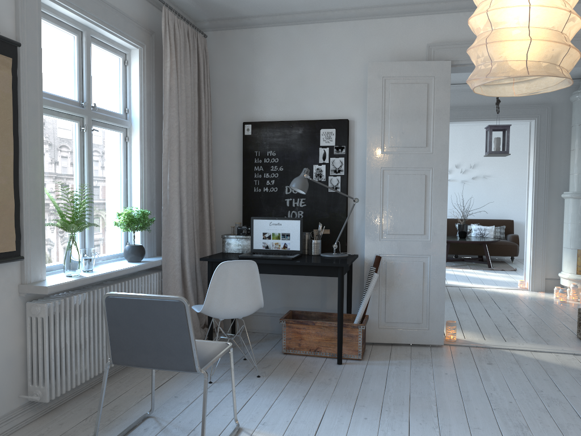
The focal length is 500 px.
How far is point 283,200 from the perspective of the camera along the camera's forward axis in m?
4.47

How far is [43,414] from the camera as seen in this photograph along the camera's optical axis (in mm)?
2824

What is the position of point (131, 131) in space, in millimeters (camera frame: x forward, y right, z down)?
(3858, -1221, -734)

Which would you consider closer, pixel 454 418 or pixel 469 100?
pixel 454 418

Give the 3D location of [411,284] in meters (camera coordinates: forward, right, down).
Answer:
(4.18, 1.00, 0.47)

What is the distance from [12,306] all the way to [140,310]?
91cm

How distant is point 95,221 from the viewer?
3540 mm

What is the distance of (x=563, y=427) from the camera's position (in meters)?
2.74

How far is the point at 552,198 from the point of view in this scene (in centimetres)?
676

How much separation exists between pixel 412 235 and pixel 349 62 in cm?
157

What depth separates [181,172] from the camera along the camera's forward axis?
3.97 m

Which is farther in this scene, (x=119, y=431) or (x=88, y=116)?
(x=88, y=116)

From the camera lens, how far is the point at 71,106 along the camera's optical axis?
3186mm

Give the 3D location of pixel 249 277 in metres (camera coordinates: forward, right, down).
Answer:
(3.35, -0.27, 0.33)

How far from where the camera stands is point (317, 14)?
14.0 ft

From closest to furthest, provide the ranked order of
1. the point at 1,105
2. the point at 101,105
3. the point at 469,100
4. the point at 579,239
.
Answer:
the point at 1,105
the point at 101,105
the point at 579,239
the point at 469,100

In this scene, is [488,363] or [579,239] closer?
[488,363]

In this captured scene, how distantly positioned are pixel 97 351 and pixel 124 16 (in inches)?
91.1

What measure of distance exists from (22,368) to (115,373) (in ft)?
2.73

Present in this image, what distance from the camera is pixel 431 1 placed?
13.2 feet

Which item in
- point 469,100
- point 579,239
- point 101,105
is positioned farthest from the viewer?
point 469,100

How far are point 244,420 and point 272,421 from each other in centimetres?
15

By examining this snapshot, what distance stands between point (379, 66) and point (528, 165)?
3.96m
